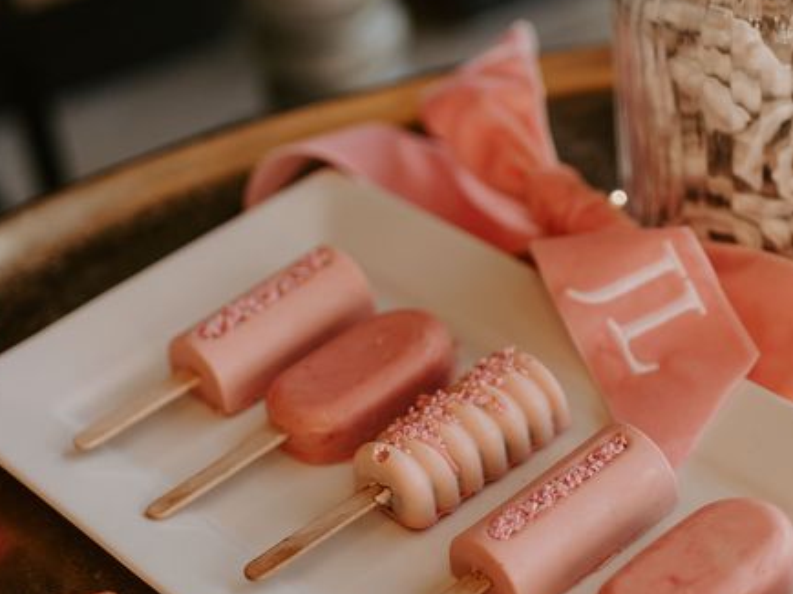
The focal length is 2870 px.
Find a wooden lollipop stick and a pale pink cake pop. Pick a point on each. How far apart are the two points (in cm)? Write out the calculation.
Wooden lollipop stick: pixel (318, 530), depth ~ 85.4 cm
Pale pink cake pop: pixel (271, 328), depth ~ 92.0 cm
Gap in the image plane ~ 6.2 cm
Depth gap = 92.0 - 85.4 = 6.6 cm
Straight-line distance = sqrt(gap in the image plane**2 + depth gap**2) = sqrt(6.2**2 + 6.6**2) = 9.1 cm
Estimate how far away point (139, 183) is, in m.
1.053
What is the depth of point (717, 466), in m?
0.882
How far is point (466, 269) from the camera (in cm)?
97.2
